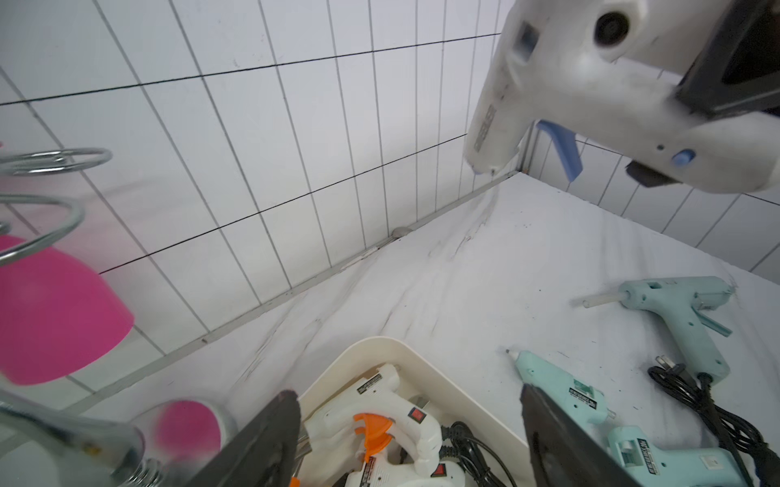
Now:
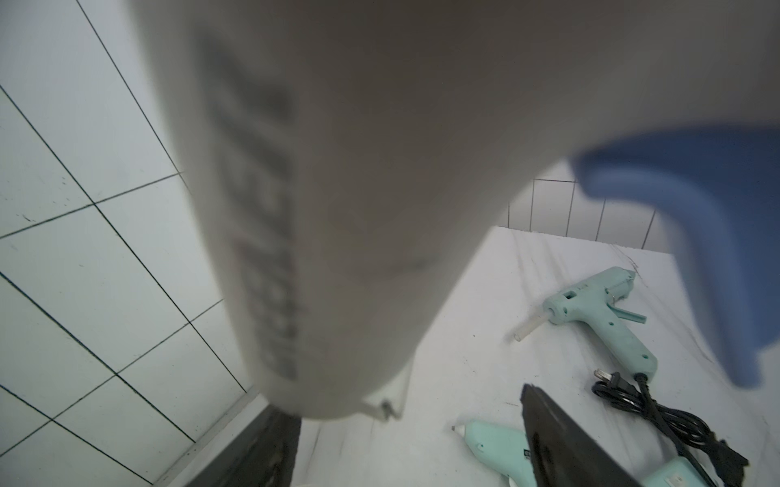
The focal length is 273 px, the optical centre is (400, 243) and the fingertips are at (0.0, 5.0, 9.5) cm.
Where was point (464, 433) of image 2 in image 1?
[517, 357]
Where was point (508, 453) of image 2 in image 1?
[555, 385]
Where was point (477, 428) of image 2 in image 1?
[531, 358]
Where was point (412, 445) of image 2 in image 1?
[466, 350]
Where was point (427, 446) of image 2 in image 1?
[479, 356]
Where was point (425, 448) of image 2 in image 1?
[477, 357]
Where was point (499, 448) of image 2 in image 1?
[547, 378]
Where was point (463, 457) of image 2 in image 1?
[509, 375]
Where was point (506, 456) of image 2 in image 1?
[553, 386]
